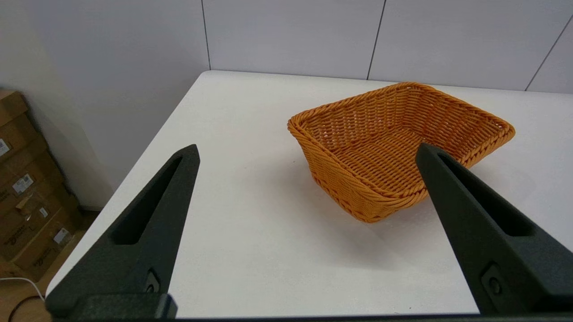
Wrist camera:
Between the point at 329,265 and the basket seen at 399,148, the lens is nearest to the point at 329,265.
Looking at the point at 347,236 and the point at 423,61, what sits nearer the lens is the point at 347,236.
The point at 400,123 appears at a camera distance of 54.2 cm.
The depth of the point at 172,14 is 58.9 cm.
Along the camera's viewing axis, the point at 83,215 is 107.0 cm out.
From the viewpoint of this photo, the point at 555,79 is 68.6 cm away.
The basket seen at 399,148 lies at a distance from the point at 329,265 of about 26.2 cm.
